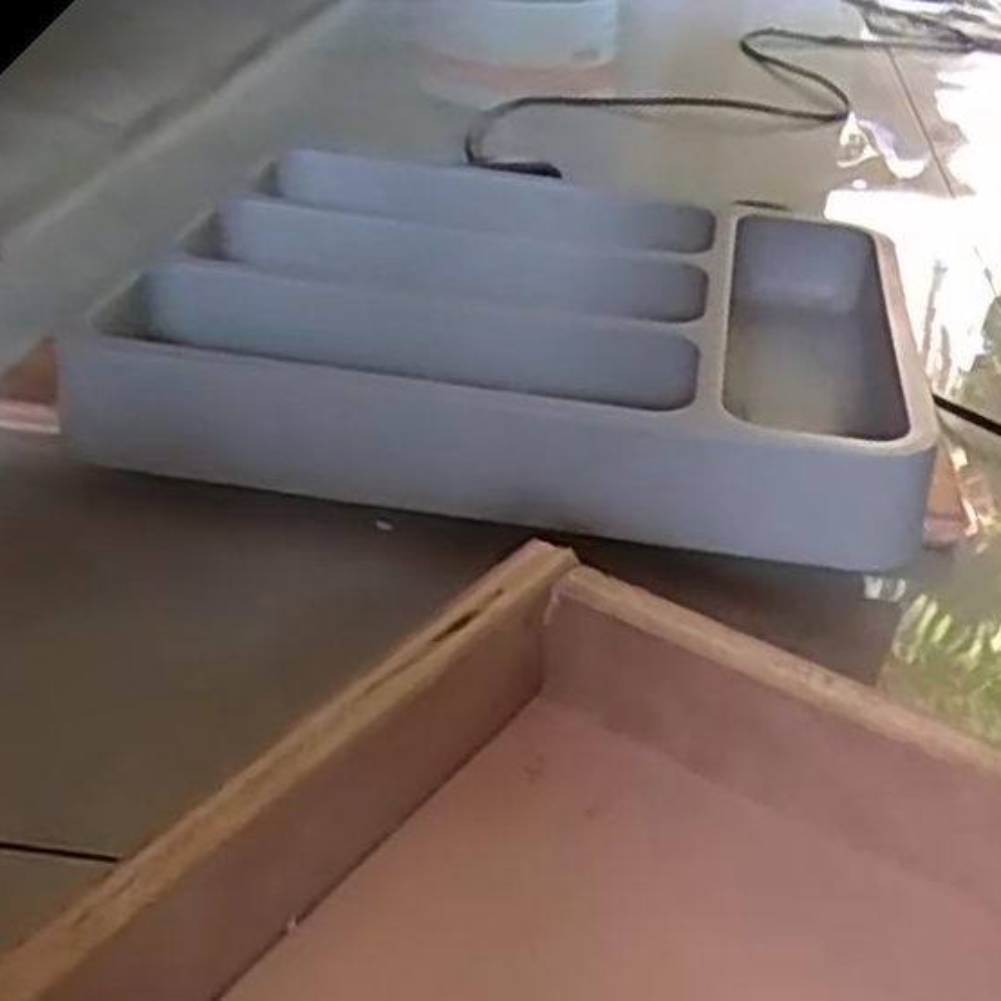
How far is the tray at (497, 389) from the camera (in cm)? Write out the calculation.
Opposite edges: (62, 338), (933, 461)
Real span ≈ 43.8 cm
Span in pixels = √((933 − 62)² + (461 − 338)²) = 880 px
Focal length ≈ 1280 px
Depth = focal length × real span ÷ span in pixels = 1280 × 43.8 ÷ 880 = 63.7 cm
